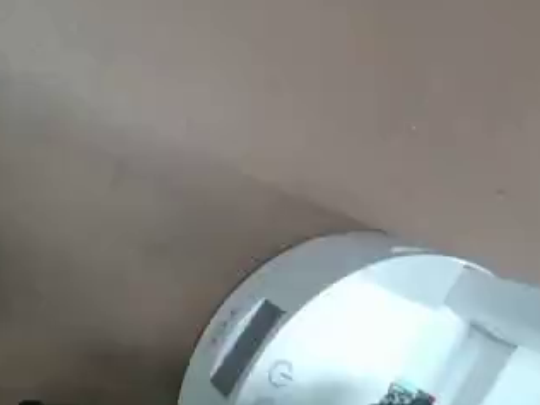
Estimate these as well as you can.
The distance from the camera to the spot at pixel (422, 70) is twenty-two centimetres.
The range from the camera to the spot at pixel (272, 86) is twenty centimetres.
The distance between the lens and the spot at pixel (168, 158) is nineteen centimetres.
